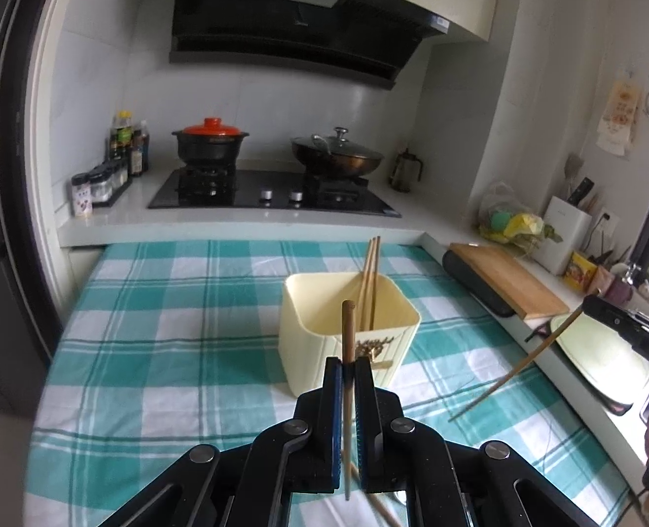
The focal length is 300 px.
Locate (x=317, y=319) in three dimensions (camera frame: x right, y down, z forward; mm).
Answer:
(-11, 85, 461)

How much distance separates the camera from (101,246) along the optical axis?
0.620m

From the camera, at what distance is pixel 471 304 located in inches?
26.21

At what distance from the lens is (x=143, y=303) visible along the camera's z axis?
1.587ft

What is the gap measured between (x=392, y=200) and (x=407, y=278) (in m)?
0.495

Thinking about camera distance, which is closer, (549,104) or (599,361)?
(599,361)

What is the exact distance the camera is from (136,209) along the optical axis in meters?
0.693

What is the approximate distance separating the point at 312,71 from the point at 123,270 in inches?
37.81

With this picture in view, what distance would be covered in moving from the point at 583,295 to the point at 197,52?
1568mm

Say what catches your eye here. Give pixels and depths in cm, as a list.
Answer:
- brown wooden chopstick (347,337): 13.5 cm

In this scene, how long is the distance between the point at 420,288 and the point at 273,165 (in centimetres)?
82.5

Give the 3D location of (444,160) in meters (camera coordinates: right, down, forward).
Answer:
(0.468, -0.417, 1.102)

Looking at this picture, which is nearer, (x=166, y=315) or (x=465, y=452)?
(x=465, y=452)

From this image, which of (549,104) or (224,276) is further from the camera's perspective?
(549,104)

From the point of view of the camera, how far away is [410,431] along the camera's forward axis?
0.065 metres

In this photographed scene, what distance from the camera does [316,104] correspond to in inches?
44.84

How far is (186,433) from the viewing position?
0.300 m

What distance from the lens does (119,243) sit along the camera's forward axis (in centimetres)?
62.4
